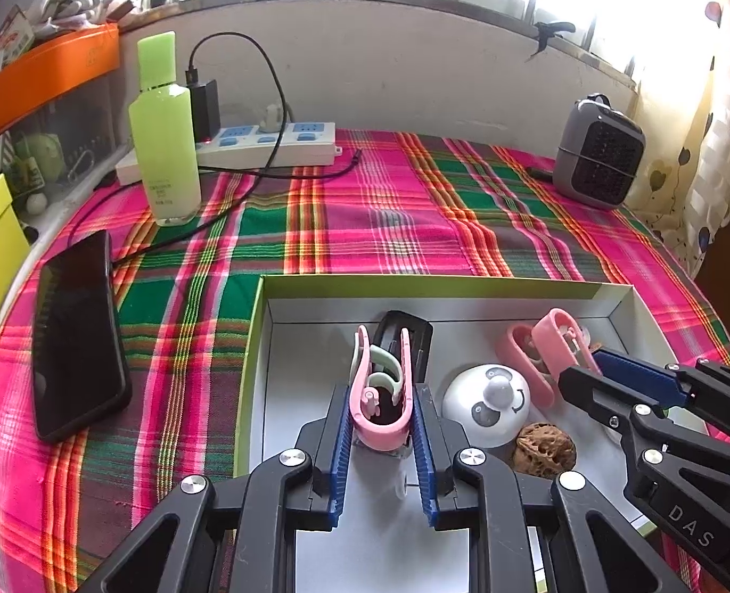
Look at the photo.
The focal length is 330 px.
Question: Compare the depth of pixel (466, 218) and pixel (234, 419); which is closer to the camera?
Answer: pixel (234, 419)

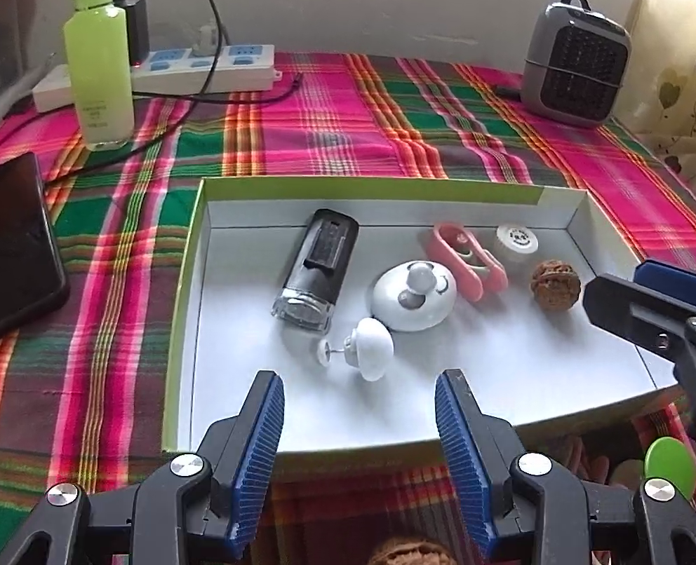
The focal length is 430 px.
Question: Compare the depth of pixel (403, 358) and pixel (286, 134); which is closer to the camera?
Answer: pixel (403, 358)

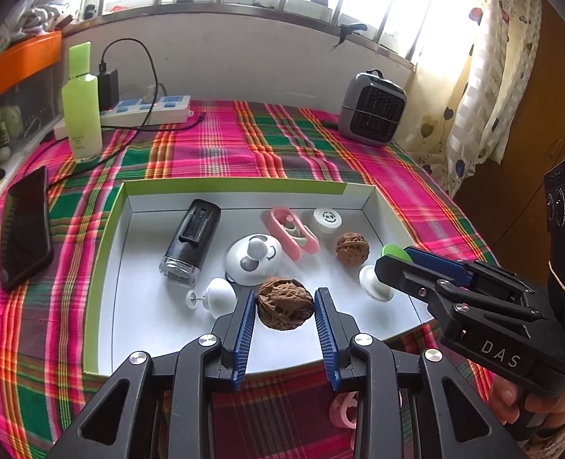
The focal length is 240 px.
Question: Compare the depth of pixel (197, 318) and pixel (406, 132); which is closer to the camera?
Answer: pixel (197, 318)

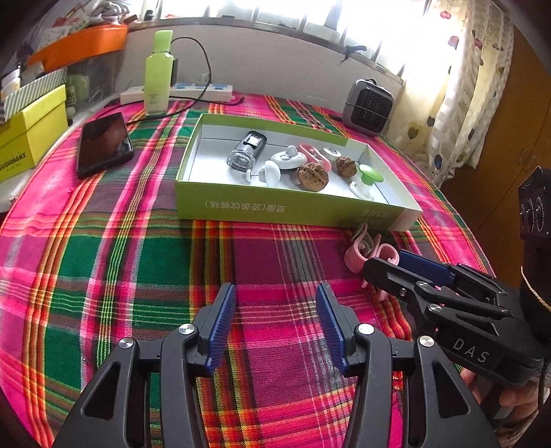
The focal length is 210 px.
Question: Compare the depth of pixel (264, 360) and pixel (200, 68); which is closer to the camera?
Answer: pixel (264, 360)

